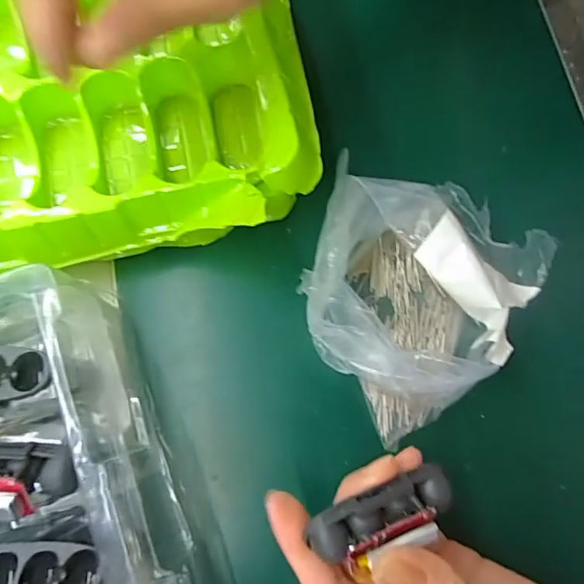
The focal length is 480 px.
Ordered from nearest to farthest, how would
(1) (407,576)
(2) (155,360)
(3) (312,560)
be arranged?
(1) (407,576)
(3) (312,560)
(2) (155,360)

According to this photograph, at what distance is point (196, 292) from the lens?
0.274m

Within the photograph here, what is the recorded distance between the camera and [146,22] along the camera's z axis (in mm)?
189

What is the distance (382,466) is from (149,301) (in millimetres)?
154

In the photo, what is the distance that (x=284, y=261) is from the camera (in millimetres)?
283

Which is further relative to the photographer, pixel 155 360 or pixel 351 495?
pixel 155 360

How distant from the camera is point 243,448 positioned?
24.9cm

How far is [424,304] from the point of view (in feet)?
0.883

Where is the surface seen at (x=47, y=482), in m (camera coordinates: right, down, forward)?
(-0.100, 0.078, 0.198)

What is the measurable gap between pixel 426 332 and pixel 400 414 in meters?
0.048

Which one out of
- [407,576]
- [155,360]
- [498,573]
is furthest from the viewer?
[155,360]

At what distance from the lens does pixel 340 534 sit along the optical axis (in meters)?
0.180

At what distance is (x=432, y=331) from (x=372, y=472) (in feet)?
0.326

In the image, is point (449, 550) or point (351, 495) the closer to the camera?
point (351, 495)

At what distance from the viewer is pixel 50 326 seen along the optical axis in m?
0.202

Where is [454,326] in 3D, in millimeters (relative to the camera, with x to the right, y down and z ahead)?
(91, 19, 264)

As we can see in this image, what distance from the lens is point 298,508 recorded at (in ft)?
0.644

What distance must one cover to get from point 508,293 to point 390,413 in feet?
0.294

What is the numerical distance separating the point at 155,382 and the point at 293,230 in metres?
0.115

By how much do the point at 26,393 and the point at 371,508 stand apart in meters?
0.147

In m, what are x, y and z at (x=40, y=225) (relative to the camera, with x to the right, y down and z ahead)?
(-0.120, -0.031, 0.234)

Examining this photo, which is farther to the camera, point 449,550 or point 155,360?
point 155,360

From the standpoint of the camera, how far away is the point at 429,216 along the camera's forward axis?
0.262 metres
